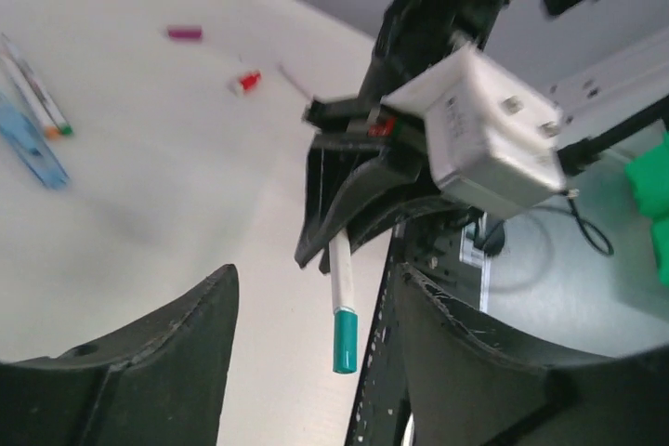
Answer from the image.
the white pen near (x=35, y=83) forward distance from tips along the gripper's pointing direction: 27.4 centimetres.
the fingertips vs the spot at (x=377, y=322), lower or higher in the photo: Higher.
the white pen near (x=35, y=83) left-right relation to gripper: Left.
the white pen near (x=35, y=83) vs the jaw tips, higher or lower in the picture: Higher.
